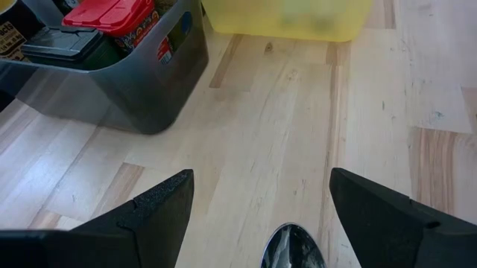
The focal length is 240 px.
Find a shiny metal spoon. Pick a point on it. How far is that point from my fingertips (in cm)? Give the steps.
Where the fingertips would meet: at (263, 179), depth ~ 11.0 cm
Shiny metal spoon: at (292, 250), depth ~ 12.9 cm
Ahead = object depth - fingertip depth = 12.9 - 11.0 = 1.9 cm
Right of the fingertips ~ 1.8 cm
Down from the fingertips ~ 4.2 cm
Total distance = sqrt(ahead**2 + right**2 + down**2) = sqrt(1.9**2 + 1.8**2 + 4.2**2) = 4.9 cm
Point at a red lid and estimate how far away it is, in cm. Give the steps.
Pixel: (115, 16)
Edges: (64, 18), (144, 18)
Span in pixels = 144 - 64 = 80 px
Real span ~ 6.3 cm
Distance from the camera = focal length * real span / span in pixels = 240 * 6.3 / 80 = 18.9 cm
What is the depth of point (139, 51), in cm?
16.3
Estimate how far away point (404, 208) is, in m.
0.067
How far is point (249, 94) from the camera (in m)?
0.228
